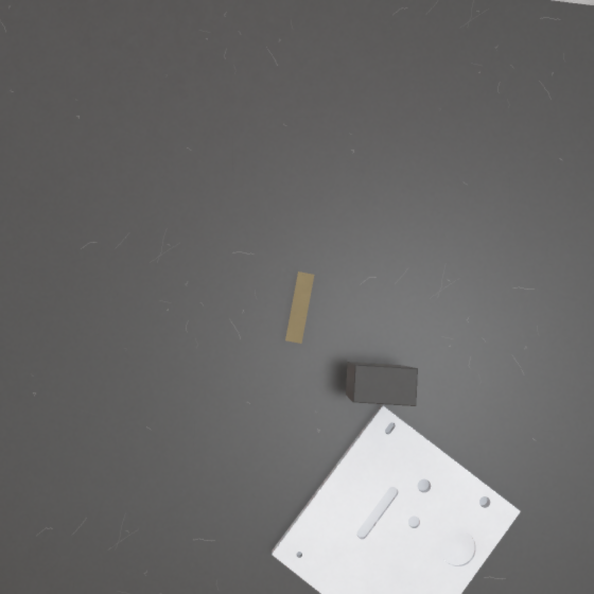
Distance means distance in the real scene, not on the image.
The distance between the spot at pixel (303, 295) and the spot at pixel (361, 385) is 11 centimeters.
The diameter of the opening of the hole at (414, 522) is 1 centimeter.
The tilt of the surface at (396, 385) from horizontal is 0 deg.
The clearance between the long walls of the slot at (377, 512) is 1 centimeter.
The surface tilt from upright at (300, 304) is 90 deg.
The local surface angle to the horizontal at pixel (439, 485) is 0 deg.
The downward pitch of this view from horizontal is 86 deg.
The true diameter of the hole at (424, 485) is 1 centimeter.
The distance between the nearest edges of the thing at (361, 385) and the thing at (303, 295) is 4 centimeters.
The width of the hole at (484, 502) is 1 centimeter.
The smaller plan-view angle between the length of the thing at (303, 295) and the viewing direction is 11 deg.
